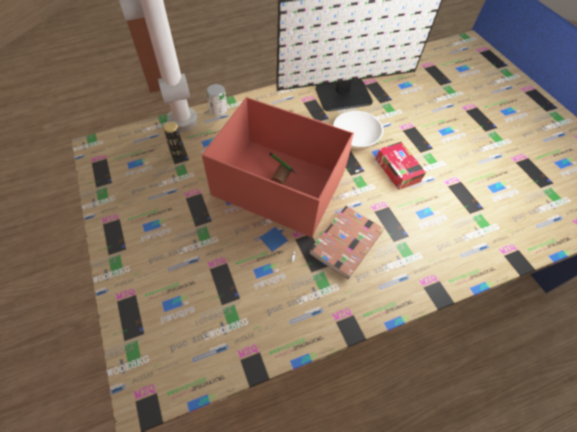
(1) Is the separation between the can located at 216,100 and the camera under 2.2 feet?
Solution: No
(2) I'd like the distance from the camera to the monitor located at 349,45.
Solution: Roughly 4.8 feet
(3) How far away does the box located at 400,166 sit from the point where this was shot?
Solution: Roughly 4.6 feet
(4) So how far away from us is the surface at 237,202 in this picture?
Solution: Roughly 4.3 feet
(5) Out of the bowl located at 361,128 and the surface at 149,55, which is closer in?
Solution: The bowl located at 361,128
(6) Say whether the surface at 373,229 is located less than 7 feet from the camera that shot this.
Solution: Yes
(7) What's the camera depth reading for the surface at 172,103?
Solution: Roughly 4.7 feet
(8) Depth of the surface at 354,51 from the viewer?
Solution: Roughly 4.9 feet
